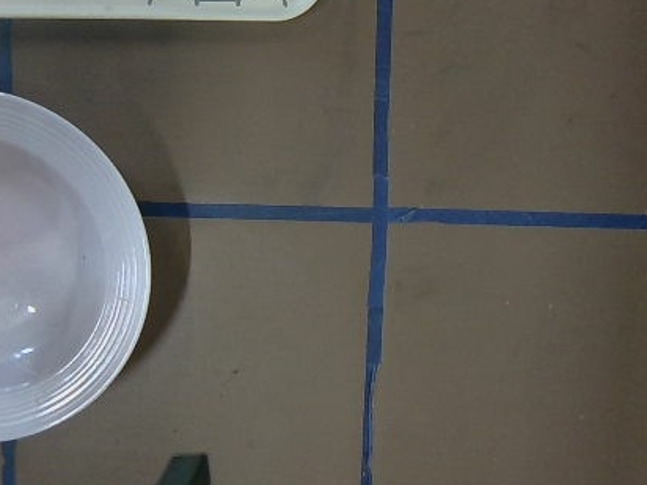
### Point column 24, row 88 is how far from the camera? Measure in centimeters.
Around 48.1 cm.

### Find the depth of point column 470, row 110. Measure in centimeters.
I'd say 47.0 cm.

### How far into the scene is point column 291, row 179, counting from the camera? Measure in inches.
About 19.0 in from the camera.

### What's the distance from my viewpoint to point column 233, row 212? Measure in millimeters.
Somewhere near 488 mm.

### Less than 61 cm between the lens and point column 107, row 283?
yes

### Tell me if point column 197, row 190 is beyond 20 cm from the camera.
yes

